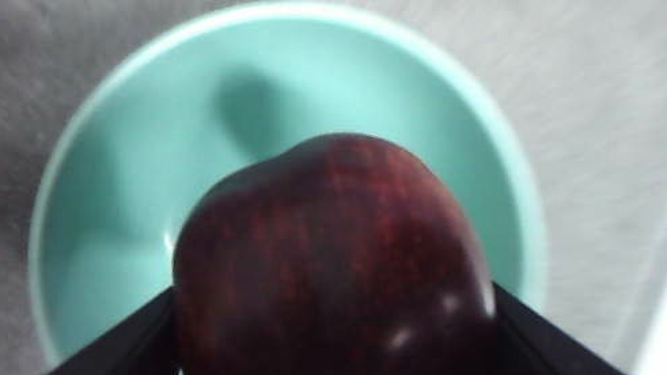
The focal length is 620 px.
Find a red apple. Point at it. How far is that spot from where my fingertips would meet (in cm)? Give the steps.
Where the fingertips would meet: at (338, 301), depth ≈ 12.3 cm
Red apple: at (333, 288), depth ≈ 9.2 cm
Forward = object depth − fingertip depth = 9.2 − 12.3 = -3.1 cm
Right of the fingertips ≈ -0.1 cm
Down from the fingertips ≈ -0.9 cm
Total distance = √(forward² + right² + down²) = √((-3.1)² + (-0.1)² + (-0.9)²) = 3.2 cm
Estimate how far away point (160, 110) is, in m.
0.173
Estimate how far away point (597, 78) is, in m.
0.226
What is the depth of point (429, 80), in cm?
16.2
